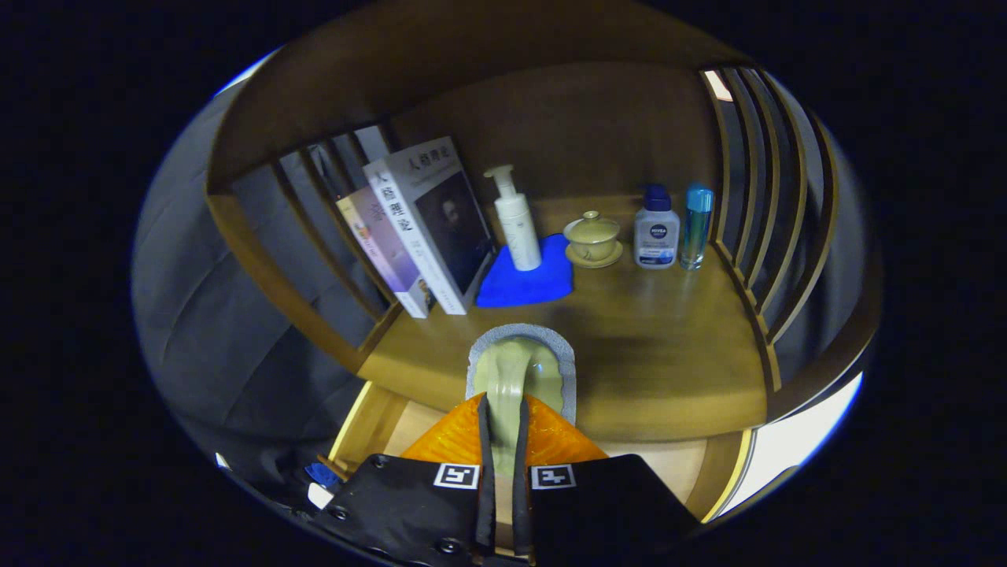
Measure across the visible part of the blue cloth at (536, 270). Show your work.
Physical size: about 12.9 cm
Edges: (483, 280), (570, 264)
Apparent size = sqrt((570 - 483)^2 + (280 - 264)^2) = 88 px
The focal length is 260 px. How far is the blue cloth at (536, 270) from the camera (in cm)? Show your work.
Distance = focal length * physical size / apparent size = 260 * 12.9 / 88 = 38.1 cm
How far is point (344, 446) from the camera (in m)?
0.248
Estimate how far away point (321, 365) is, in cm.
68.0
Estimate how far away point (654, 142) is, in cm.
26.0
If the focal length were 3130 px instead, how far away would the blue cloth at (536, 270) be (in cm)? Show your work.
Distance = focal length * physical size / apparent size = 3130 * 12.9 / 88 = 458.8 cm
